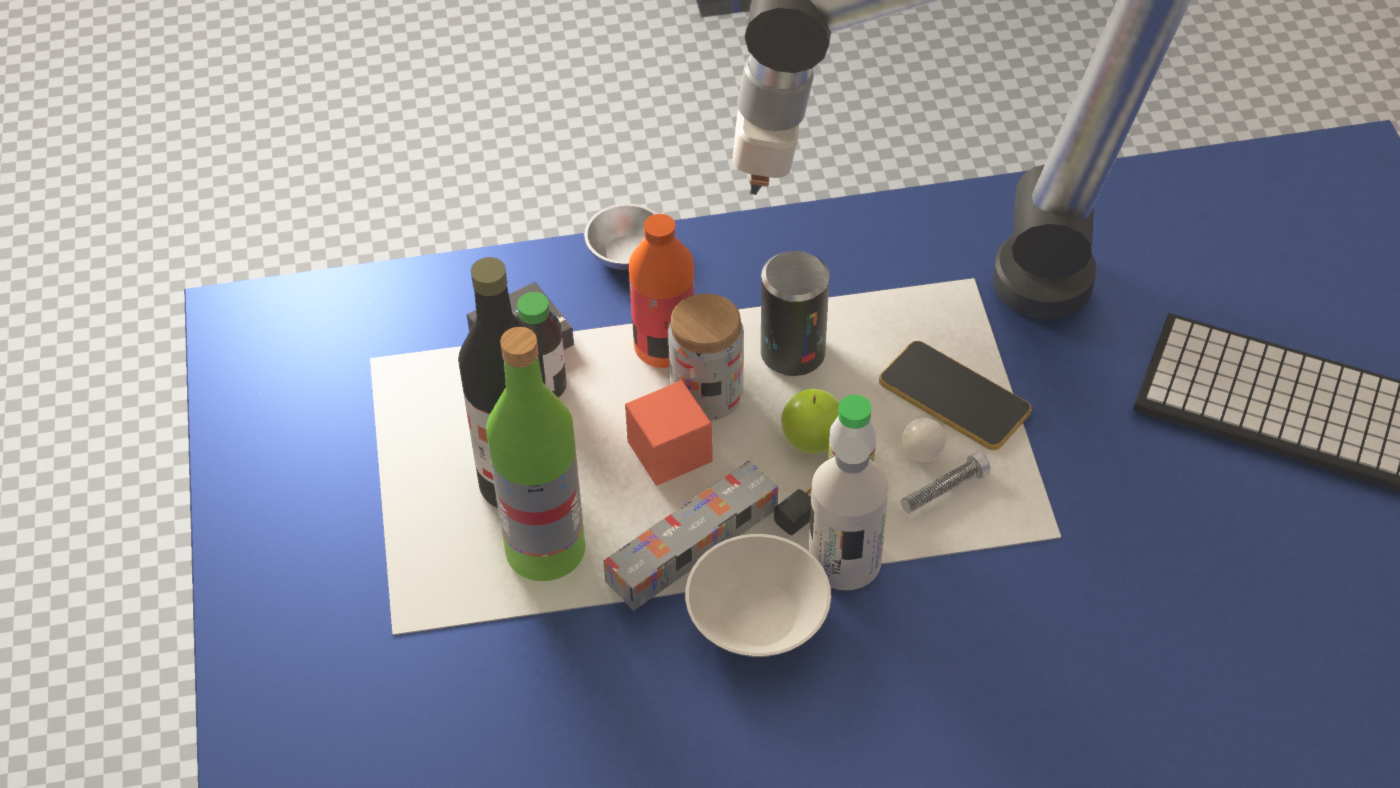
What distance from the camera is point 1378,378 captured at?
201.8 centimetres

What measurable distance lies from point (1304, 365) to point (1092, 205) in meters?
0.269

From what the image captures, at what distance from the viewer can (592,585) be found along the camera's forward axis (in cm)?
189.5

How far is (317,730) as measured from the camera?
1805 mm

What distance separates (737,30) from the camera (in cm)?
342.5

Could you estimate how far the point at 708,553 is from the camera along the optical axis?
187.1 cm

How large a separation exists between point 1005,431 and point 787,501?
237 millimetres

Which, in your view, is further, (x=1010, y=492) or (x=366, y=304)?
(x=366, y=304)

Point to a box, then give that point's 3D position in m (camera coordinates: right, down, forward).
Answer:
(690, 534), at (-0.009, 0.130, 1.885)

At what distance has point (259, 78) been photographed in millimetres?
3366

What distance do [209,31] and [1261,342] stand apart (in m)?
2.047

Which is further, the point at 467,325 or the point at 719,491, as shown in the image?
the point at 467,325

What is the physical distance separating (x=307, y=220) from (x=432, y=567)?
1370 millimetres

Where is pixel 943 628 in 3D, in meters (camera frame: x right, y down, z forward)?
(0.223, 0.215, 1.862)

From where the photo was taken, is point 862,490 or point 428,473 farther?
point 428,473

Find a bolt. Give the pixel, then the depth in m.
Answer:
(948, 482), 1.941 m

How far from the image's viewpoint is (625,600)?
1.879 m

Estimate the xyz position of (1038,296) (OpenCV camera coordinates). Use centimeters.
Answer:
(34.4, -9.9, 207.0)

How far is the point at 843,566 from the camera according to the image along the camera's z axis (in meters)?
1.858
